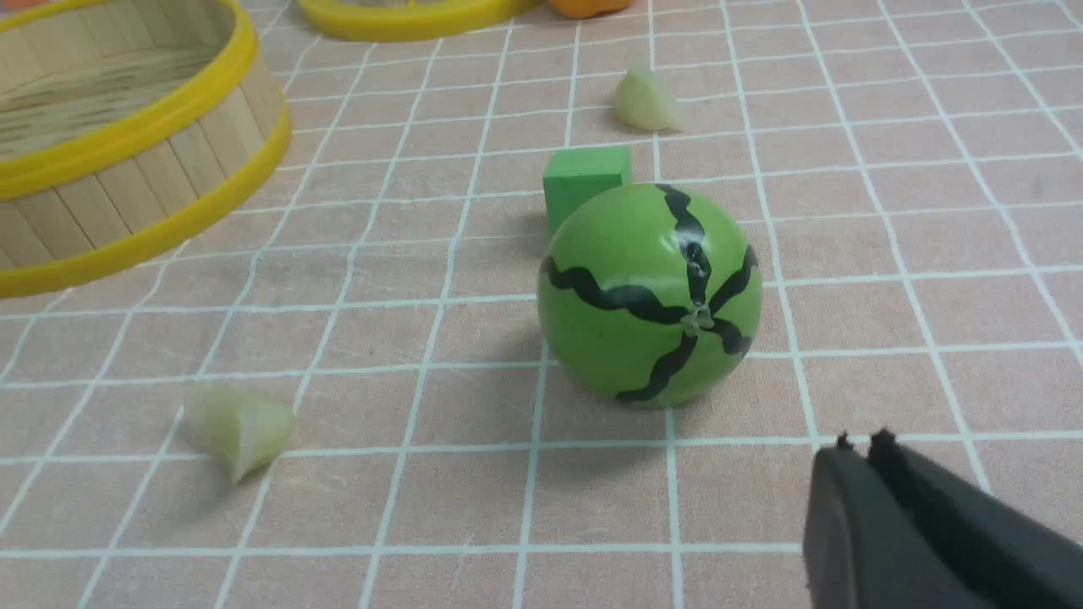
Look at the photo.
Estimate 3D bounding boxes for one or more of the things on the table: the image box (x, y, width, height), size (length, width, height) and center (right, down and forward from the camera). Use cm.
green striped watermelon ball: [537, 184, 225, 224], [7.0, 4.6, 7.8], [3.7, 0.7, 26.0] cm

